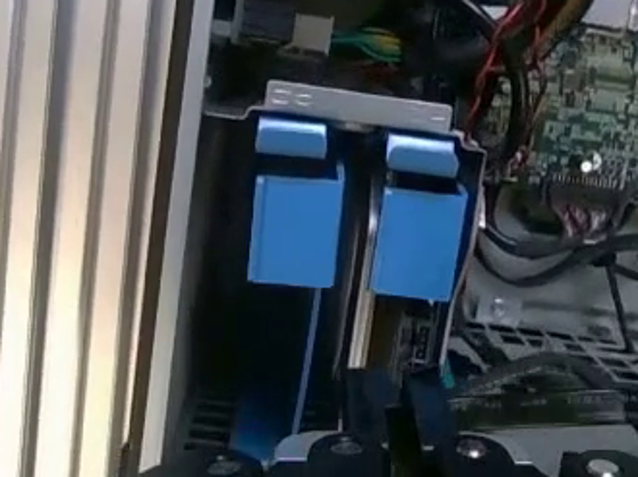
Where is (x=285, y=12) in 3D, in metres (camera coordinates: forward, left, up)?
(0.188, 0.008, 0.057)

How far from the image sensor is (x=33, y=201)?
0.337 m

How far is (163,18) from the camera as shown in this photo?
326mm

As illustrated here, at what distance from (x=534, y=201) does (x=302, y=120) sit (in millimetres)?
175

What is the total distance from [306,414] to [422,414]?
0.384 ft

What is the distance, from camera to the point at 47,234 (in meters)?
0.341

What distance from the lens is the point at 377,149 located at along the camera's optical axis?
0.601ft

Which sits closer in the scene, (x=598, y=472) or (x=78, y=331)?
(x=598, y=472)

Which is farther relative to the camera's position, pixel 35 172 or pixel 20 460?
pixel 20 460

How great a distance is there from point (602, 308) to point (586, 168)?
0.069 m

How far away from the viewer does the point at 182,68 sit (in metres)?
0.164

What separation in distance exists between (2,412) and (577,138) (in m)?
0.282

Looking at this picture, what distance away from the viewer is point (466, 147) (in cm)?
18.1

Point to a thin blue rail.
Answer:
(306, 362)

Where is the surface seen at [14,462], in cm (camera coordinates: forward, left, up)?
(36.2, 13.9, -10.2)

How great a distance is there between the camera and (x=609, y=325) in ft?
1.130

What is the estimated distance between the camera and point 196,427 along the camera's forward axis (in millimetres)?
257
